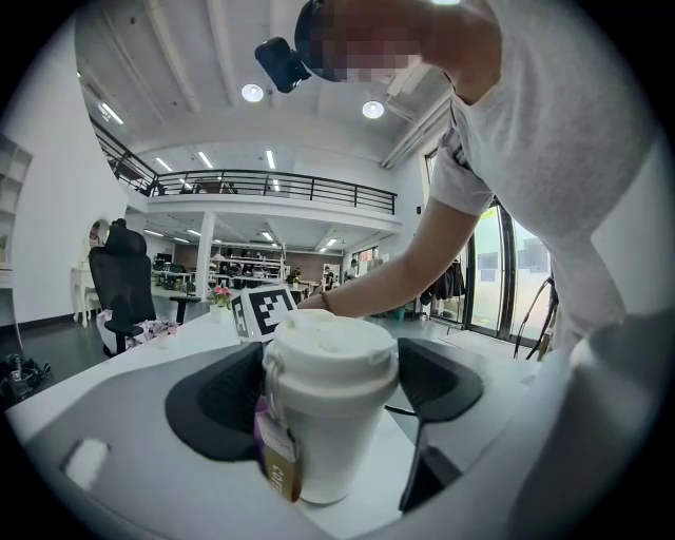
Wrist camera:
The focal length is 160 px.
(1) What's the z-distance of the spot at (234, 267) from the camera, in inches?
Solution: Maybe 150.7 in.
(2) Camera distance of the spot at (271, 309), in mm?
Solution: Approximately 184 mm.
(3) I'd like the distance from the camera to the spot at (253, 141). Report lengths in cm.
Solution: Somewhere near 399.5 cm.
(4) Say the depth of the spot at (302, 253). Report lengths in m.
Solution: The spot at (302, 253) sits about 7.674 m away.
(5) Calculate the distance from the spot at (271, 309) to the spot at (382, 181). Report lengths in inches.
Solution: 228.0 in or so.
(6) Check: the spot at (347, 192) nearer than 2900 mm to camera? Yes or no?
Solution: No.
